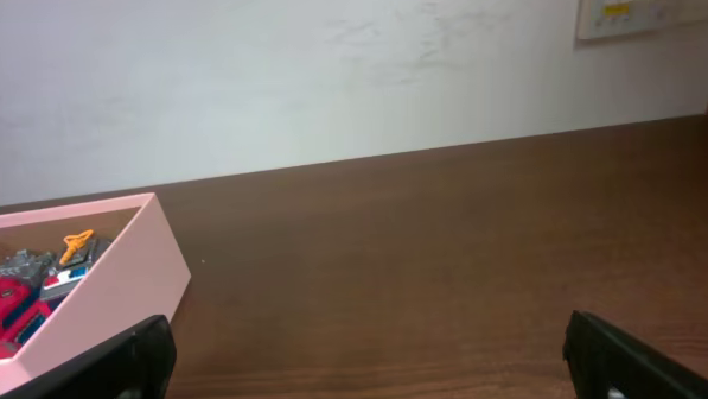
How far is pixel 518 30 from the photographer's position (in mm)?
547

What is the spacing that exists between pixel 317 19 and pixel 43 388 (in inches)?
21.63

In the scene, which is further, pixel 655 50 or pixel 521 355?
pixel 655 50

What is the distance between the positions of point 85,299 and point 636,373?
30.7cm

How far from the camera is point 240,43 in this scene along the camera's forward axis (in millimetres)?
547

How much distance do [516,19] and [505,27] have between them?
0.058ft

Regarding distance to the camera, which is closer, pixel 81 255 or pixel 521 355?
pixel 521 355

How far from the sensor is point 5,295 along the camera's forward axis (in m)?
0.323

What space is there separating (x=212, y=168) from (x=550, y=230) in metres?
0.507

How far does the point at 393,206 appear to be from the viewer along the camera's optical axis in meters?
0.487

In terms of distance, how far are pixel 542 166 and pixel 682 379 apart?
1.691 feet

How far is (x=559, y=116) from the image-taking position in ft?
2.005

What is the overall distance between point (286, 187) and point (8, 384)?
0.389 metres

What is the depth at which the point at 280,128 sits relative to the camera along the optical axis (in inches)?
24.01

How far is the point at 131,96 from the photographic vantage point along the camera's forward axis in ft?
1.899

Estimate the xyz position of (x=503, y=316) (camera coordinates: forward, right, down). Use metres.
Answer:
(0.315, 0.123, 0.096)

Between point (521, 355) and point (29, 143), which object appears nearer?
point (521, 355)

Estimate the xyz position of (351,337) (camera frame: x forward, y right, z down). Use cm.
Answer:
(31.7, -0.2, 11.3)

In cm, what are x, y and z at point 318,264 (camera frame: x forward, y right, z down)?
(40.7, -3.7, 6.8)

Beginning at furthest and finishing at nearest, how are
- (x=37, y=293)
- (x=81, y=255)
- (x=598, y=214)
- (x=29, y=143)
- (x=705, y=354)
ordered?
(x=29, y=143), (x=598, y=214), (x=81, y=255), (x=37, y=293), (x=705, y=354)

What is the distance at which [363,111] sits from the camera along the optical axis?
0.600 meters

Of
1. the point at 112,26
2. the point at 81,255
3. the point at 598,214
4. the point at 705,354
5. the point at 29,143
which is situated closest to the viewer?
the point at 705,354

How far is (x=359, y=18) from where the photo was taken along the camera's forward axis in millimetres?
535
